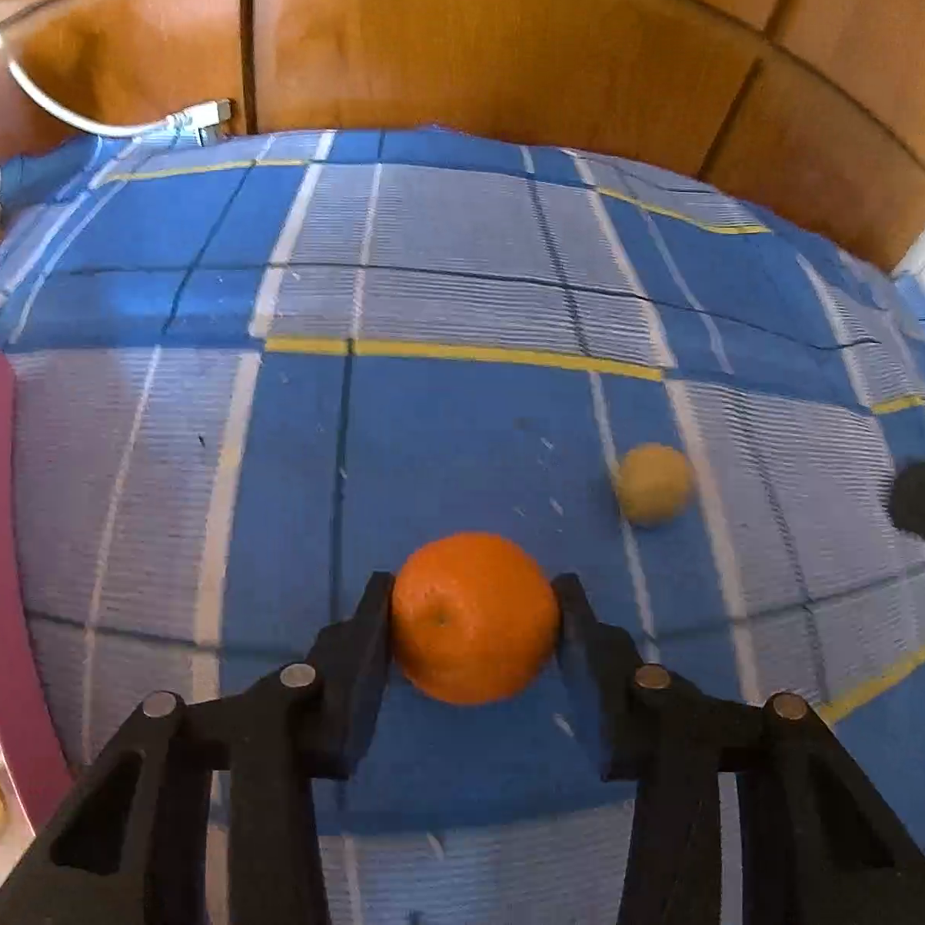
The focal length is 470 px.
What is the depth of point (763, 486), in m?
0.17
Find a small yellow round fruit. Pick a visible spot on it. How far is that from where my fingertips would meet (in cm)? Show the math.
Where the fingertips would meet: pixel (471, 585), depth: about 13.1 cm
Small yellow round fruit: pixel (653, 484), depth: about 14.3 cm
Forward = object depth - fingertip depth = 14.3 - 13.1 = 1.2 cm
Right of the fingertips: about 5.8 cm
Down from the fingertips: about -2.8 cm
Distance = sqrt(forward^2 + right^2 + down^2) = sqrt(1.2^2 + 5.8^2 + (-2.8)^2) = 6.6 cm
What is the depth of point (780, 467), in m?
0.18
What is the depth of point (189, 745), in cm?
5.9
